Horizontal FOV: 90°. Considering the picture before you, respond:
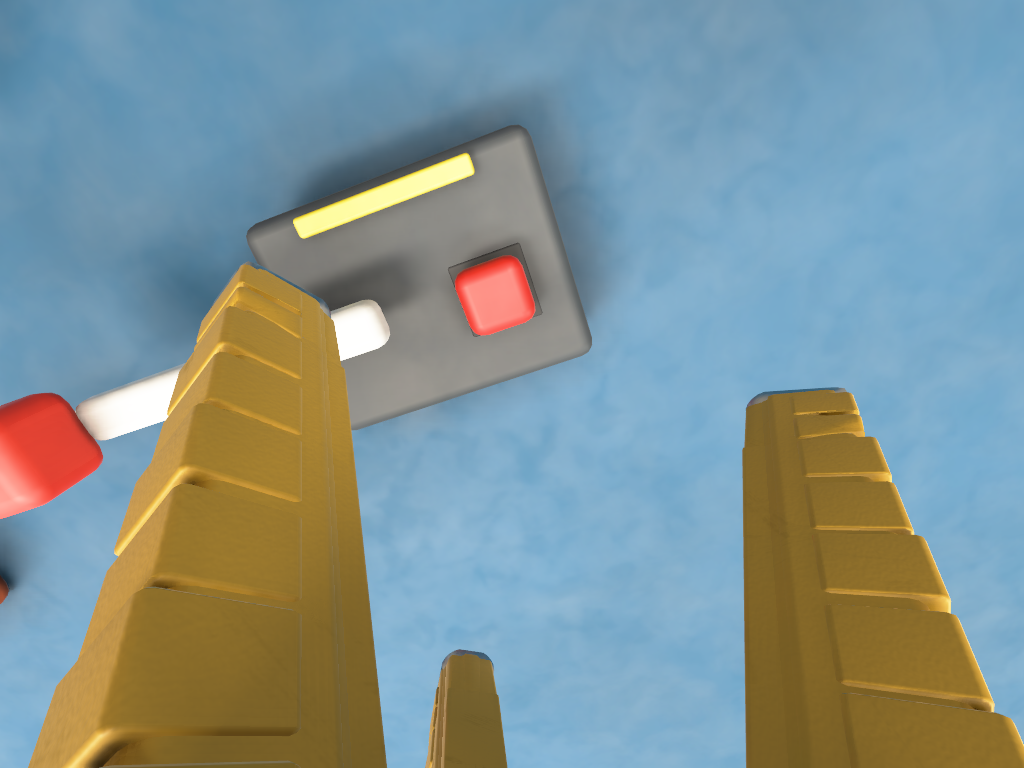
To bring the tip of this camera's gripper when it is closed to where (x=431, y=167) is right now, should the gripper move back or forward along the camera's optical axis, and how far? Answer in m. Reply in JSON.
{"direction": "forward", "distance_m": 0.102}

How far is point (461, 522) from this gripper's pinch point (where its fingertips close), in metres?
0.256

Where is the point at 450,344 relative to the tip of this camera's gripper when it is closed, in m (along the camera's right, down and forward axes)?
(-0.033, -0.047, 0.137)

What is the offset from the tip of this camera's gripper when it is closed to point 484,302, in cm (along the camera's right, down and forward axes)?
(-1.4, -6.4, 10.8)

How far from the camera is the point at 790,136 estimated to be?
28.6 centimetres

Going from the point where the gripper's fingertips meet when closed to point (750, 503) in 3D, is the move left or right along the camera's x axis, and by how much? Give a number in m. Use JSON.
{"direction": "right", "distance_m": 0.042}

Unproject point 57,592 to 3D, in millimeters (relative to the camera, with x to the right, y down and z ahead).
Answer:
(-350, 161, 395)

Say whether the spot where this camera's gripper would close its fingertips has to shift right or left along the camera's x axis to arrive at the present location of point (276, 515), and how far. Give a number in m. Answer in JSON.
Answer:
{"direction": "left", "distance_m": 0.028}

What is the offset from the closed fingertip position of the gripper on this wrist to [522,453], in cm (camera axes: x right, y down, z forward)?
(0.6, 2.3, 22.2)

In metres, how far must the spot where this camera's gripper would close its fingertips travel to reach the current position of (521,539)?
0.264

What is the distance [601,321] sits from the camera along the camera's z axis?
32.3 cm

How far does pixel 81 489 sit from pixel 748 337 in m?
0.469

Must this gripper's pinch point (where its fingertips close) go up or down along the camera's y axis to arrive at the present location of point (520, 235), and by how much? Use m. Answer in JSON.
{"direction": "up", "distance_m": 0.098}

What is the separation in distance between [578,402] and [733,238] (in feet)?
0.451

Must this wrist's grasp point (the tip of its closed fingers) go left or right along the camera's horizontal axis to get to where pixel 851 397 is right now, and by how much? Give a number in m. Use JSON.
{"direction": "right", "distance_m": 0.071}

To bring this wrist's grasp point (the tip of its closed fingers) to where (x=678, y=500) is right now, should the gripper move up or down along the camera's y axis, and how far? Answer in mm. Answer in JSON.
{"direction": "down", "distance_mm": 59}

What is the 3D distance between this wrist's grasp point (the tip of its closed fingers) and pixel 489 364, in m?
0.146

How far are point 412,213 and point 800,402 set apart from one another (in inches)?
7.66

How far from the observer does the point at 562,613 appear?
16.00 inches

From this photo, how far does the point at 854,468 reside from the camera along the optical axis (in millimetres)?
89
